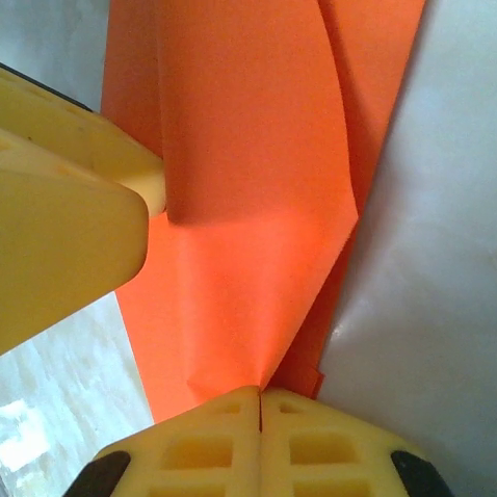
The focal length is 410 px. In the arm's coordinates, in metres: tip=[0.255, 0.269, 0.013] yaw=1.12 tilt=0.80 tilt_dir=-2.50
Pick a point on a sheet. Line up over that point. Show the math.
Sheet: at (245, 291)
Spot straight below the gripper: (267, 403)
Error right in the image ≈ -0.002 m
Error up in the image ≈ 0.027 m
Image right, in the arm's axes = (cos(yaw), sin(yaw)) = (cos(1.12), sin(1.12)) = (0.436, 0.900)
Image up, in the arm's axes = (-sin(yaw), cos(yaw)) = (-0.900, 0.436)
Move = error right × image right + error up × image up = -0.002 × (0.436, 0.900) + 0.027 × (-0.900, 0.436) = (-0.025, 0.010) m
New position = tip + move = (0.255, 0.269) + (-0.025, 0.010) = (0.230, 0.279) m
Length of the move = √((-0.025)² + 0.010²) = 0.027 m
Lined up to begin with (within 0.02 m)? 0.027 ≥ 0.02, so no
